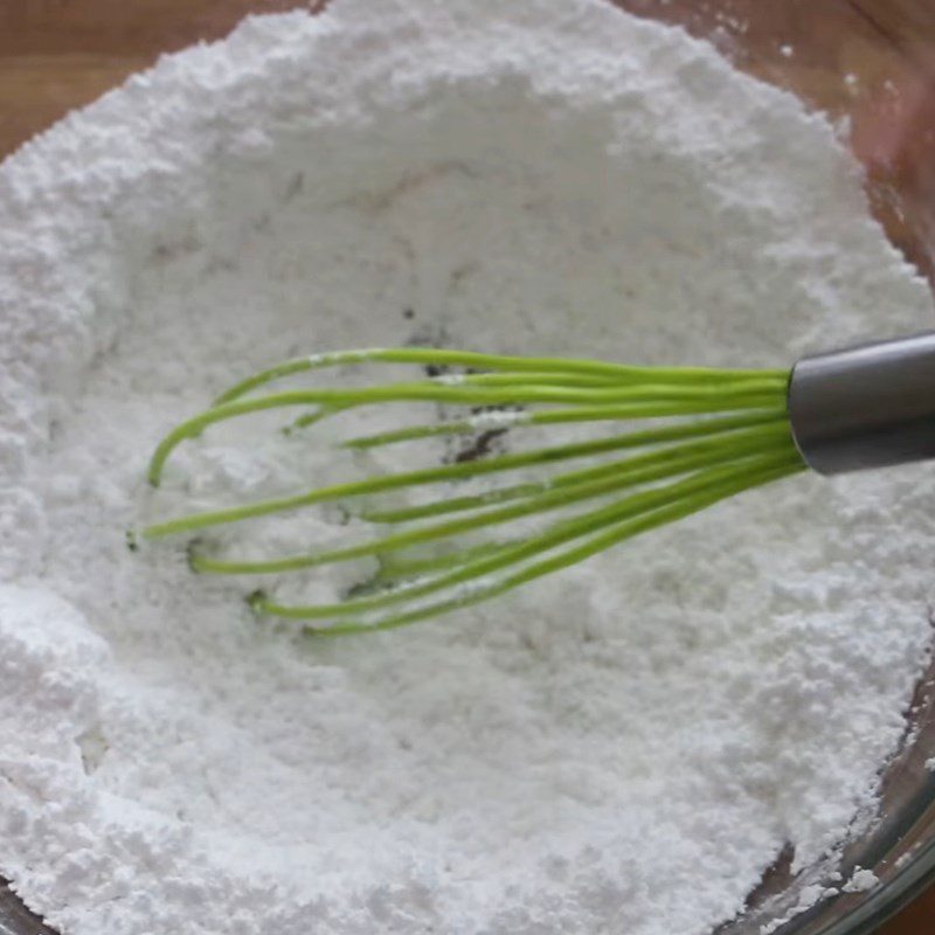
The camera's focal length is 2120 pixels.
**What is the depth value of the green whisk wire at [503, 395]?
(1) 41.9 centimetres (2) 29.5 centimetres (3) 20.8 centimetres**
(1) 41.9 centimetres

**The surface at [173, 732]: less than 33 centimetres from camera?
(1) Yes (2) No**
(2) No

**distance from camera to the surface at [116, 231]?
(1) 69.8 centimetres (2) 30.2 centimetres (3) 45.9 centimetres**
(3) 45.9 centimetres

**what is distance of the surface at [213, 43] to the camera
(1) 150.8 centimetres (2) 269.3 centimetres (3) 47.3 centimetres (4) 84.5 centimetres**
(3) 47.3 centimetres

